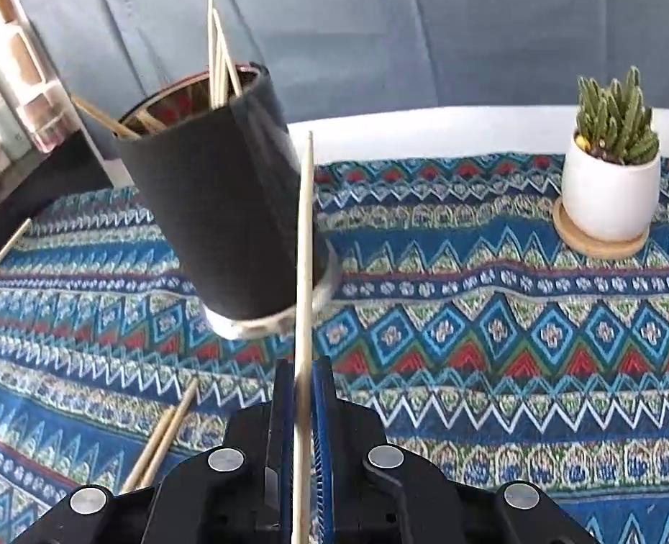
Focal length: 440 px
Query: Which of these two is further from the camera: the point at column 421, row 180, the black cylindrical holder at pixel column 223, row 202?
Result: The point at column 421, row 180.
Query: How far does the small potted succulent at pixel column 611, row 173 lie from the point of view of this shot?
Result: 23.8 cm.
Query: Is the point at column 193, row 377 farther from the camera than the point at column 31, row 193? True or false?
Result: False.
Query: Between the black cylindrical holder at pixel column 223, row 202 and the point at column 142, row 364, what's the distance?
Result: 15.5 cm.
